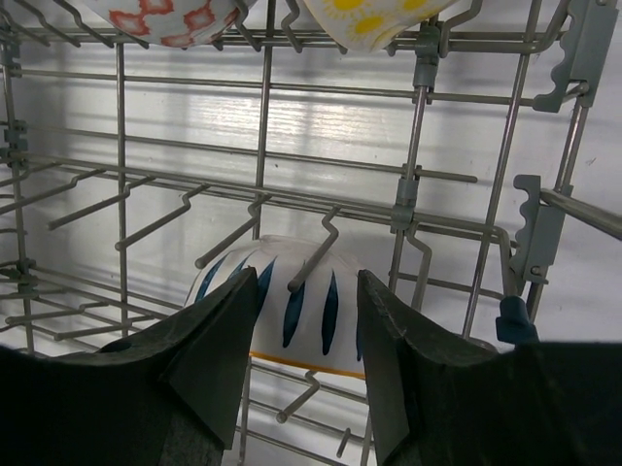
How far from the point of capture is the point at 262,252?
0.172m

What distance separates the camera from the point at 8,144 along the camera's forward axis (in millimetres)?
310

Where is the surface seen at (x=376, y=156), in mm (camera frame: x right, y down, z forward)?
(36, -46, 237)

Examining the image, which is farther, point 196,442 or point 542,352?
point 196,442

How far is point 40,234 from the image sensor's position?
34.8 centimetres

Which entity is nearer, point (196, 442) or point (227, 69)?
point (196, 442)

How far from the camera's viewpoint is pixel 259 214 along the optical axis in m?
0.260

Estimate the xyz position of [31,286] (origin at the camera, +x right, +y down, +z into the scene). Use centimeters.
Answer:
(-25.4, 4.9, 33.4)

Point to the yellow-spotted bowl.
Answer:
(373, 15)

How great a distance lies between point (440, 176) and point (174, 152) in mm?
189

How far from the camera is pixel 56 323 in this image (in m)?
0.358

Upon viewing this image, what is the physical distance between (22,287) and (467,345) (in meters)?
0.386

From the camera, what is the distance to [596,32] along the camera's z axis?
0.130 meters

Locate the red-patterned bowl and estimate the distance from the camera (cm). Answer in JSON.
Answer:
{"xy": [169, 17], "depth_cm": 16.9}

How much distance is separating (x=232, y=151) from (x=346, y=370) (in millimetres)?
175

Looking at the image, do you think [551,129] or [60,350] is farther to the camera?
[60,350]

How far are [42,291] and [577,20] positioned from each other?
1.266ft

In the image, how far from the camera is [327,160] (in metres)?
0.245

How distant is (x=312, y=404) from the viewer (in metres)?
0.287
